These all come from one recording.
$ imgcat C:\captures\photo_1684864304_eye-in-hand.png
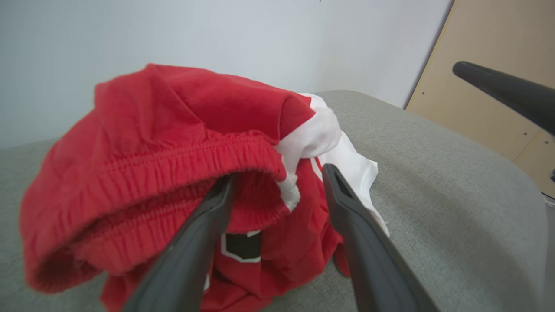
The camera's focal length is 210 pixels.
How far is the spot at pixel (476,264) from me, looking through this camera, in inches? 6.9 inches.
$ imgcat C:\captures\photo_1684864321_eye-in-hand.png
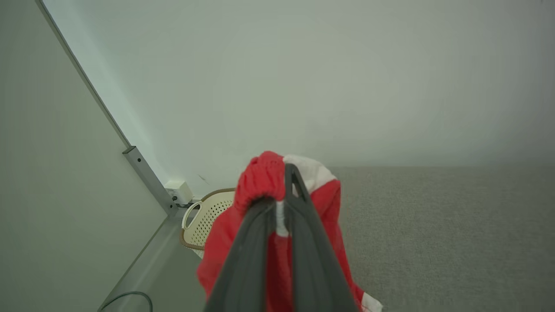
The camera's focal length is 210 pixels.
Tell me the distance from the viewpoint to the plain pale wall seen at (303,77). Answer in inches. 16.6 inches.
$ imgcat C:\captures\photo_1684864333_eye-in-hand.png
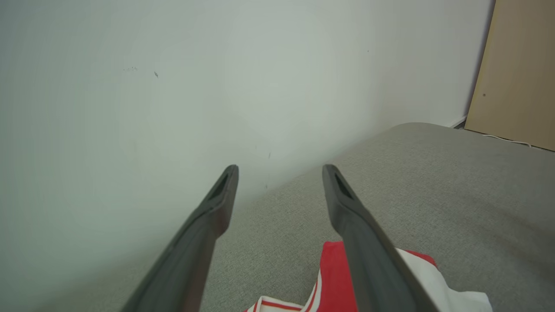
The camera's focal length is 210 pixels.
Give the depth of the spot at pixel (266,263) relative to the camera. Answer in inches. 10.1 inches.
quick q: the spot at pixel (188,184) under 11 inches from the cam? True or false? False.
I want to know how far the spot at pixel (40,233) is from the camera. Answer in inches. 13.2 inches.
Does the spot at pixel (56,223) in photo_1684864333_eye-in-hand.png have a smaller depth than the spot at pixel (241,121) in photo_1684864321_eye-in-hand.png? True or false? True.
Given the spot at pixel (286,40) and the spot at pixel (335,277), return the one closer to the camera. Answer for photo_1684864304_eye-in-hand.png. The spot at pixel (335,277).
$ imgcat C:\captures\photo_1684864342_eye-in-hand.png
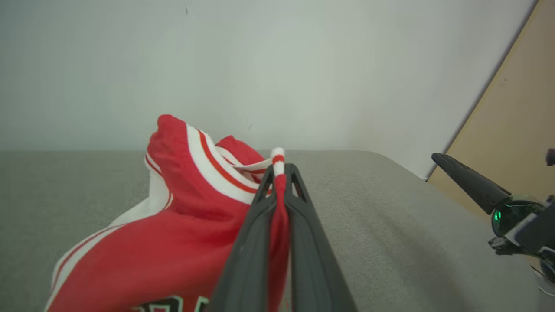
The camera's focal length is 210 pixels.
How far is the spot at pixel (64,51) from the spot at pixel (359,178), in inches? 24.3 inches.
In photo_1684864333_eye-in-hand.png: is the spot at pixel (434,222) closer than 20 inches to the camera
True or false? True.
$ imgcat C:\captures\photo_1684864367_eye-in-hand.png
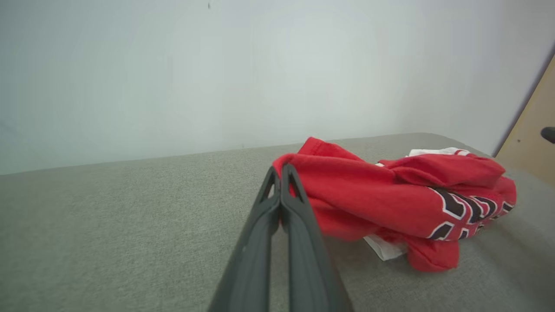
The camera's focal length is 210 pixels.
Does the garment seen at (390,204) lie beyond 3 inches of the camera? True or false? True.
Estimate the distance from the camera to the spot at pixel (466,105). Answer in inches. 30.0 inches.
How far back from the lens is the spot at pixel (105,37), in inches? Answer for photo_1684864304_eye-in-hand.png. 13.3 inches.
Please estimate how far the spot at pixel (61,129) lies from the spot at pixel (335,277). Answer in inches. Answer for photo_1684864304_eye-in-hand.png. 18.9 inches.
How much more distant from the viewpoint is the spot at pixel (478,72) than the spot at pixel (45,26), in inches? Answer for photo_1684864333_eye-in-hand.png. 29.9 inches.
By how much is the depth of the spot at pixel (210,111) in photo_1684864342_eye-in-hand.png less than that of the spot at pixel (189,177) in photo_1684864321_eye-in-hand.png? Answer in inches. 5.3 inches.
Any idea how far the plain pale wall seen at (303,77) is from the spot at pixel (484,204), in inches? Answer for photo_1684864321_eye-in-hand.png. 13.3 inches.
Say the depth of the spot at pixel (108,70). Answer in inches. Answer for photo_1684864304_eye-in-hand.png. 14.2 inches.
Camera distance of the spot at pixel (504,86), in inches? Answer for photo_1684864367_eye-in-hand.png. 31.5 inches.
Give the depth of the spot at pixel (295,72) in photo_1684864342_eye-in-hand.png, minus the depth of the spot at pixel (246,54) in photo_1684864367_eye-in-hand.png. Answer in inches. 5.8 inches.
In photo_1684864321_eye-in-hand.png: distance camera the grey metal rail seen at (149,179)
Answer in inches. 27.4 inches.
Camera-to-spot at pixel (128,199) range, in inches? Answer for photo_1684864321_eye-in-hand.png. 25.7 inches.
